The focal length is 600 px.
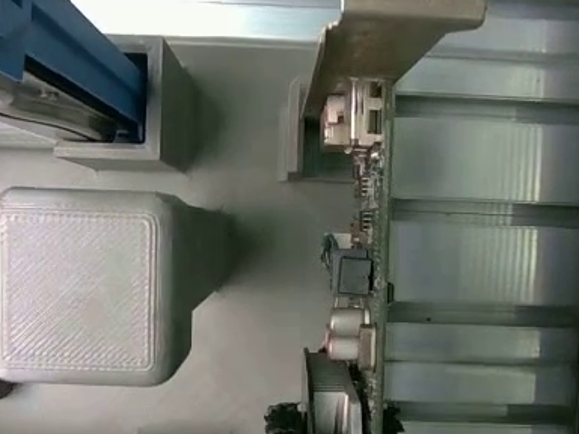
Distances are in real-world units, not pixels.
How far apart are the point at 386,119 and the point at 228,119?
0.364ft

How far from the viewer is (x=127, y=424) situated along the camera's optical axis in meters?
0.224

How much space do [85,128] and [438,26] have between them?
0.113 metres

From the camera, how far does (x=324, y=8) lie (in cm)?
23.0

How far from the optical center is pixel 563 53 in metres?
0.228

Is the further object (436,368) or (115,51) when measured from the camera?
(436,368)

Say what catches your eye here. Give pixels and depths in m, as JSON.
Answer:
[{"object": "gpu", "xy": [364, 267], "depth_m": 0.136}, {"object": "finely lined tray", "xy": [80, 288], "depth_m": 0.084}]

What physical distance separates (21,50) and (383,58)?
0.215 ft

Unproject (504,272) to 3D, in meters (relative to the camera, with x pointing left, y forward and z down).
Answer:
(-0.084, 0.229, 0.022)

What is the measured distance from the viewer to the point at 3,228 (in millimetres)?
85

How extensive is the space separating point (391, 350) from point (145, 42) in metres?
0.142

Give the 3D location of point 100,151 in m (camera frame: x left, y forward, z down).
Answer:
(0.059, 0.187, -0.020)

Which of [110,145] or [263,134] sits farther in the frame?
[263,134]

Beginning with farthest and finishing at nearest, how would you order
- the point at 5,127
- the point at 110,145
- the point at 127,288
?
1. the point at 110,145
2. the point at 5,127
3. the point at 127,288

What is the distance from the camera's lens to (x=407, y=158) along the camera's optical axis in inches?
9.05

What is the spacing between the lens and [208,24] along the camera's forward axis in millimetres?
231

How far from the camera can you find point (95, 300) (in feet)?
0.276

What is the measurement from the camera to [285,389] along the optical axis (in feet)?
0.738
